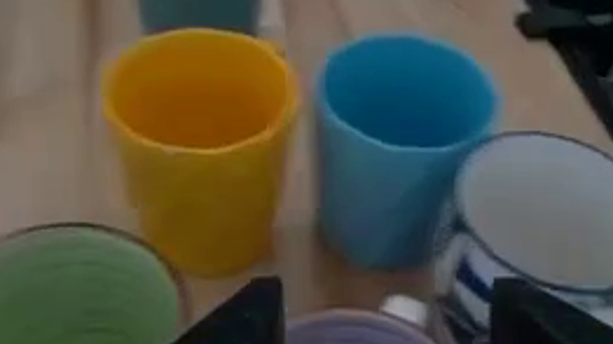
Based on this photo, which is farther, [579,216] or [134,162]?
[134,162]

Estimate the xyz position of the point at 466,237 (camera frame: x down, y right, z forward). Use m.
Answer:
(0.025, 0.061, 0.284)

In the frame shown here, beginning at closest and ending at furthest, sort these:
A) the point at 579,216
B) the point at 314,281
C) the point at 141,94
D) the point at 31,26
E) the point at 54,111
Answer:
the point at 579,216 < the point at 141,94 < the point at 314,281 < the point at 54,111 < the point at 31,26

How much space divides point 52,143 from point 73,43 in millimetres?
101

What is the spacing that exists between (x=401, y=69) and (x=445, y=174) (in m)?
0.075

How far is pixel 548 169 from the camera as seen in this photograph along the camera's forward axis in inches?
12.29

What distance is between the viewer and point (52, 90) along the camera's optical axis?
0.486 meters

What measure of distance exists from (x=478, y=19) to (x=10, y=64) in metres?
0.339

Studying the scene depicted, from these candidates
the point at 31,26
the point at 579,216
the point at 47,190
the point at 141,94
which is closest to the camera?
the point at 579,216

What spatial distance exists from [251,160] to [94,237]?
81mm

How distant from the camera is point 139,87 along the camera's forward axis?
36.1cm

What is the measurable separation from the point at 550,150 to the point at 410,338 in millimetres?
113

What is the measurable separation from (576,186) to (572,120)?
8.33 inches

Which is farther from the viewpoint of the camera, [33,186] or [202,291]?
[33,186]

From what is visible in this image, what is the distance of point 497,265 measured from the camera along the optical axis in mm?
275

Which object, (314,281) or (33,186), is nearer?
(314,281)

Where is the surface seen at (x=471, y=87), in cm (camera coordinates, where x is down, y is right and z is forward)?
(-4.1, 8.2, 37.3)

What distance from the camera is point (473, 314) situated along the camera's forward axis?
299 millimetres

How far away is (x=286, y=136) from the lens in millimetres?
339

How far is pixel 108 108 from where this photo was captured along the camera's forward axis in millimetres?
332

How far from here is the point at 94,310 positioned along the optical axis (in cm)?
28.3

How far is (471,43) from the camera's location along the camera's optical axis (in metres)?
0.561

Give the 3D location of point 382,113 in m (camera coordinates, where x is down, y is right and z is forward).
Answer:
(-0.031, 0.040, 0.399)
